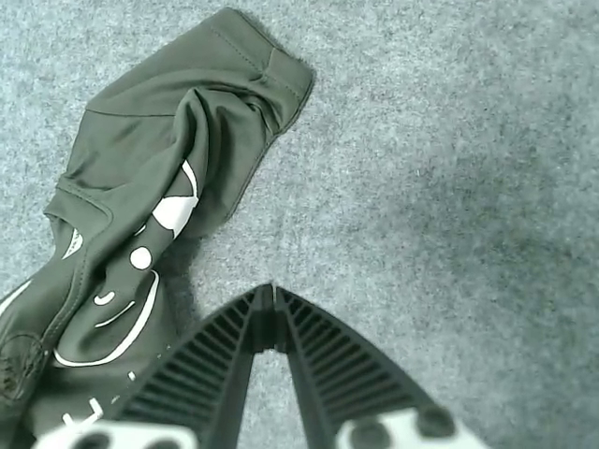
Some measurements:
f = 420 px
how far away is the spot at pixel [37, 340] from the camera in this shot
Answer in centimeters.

It's roughly 19.9 cm from the lens.

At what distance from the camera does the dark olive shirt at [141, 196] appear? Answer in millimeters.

215 mm or so.

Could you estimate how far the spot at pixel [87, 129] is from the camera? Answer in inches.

It's about 10.4 in away.

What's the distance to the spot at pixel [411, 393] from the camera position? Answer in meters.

Somewhere near 0.083 m.

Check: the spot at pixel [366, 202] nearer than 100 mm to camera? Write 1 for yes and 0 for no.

0

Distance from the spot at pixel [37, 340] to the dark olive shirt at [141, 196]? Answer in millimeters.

Best guess: 82 mm.

